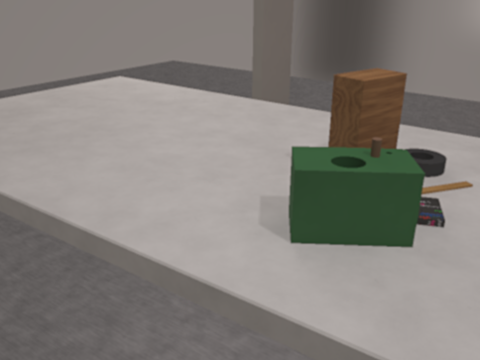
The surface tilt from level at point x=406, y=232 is 90 deg.
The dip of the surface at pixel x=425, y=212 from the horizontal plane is 1 deg.
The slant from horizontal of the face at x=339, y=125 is 90 deg.
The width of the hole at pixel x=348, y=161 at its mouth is 3.4 cm.
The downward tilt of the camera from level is 22 deg.
